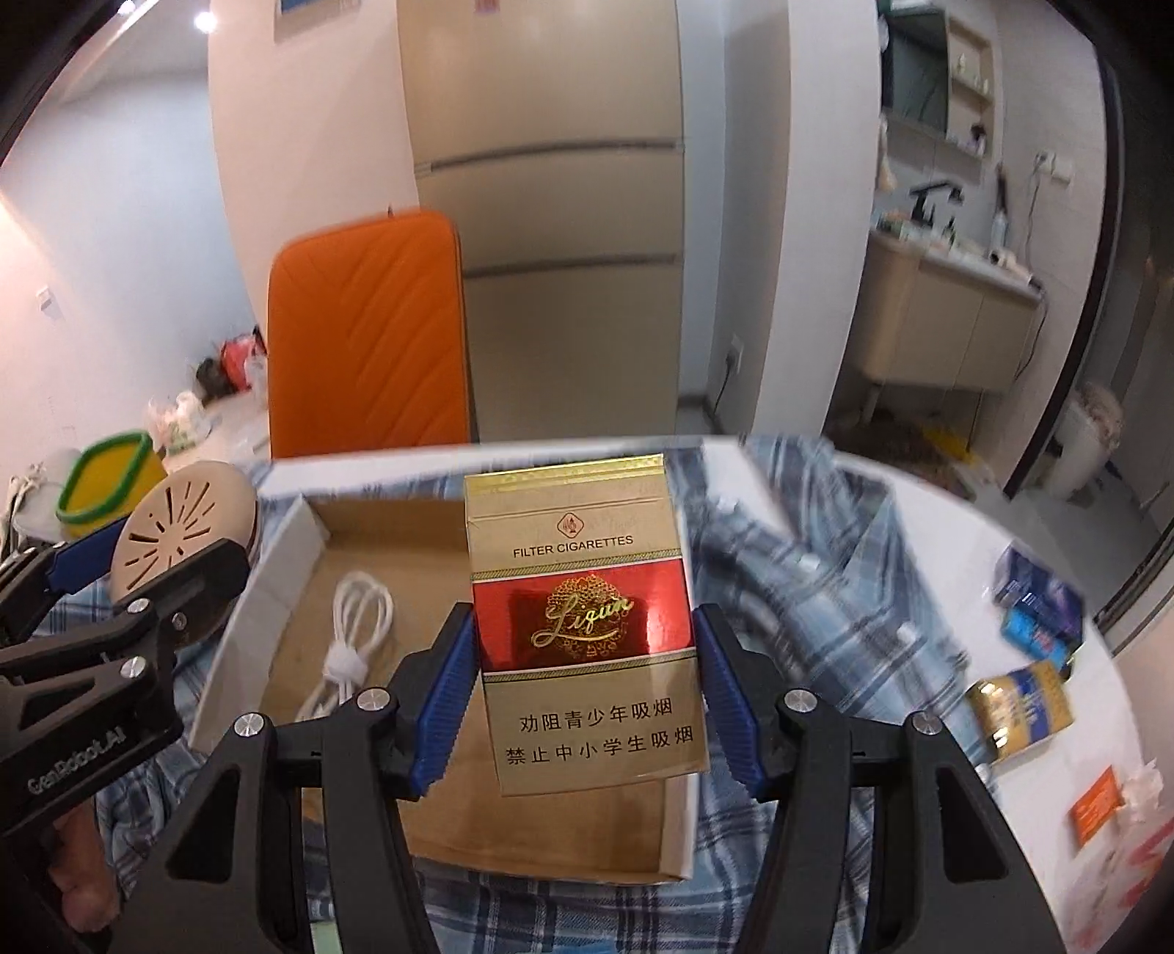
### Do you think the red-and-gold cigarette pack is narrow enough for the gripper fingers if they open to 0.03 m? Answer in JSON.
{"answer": false}

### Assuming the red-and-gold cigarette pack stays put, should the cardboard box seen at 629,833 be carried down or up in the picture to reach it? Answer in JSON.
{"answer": "up"}

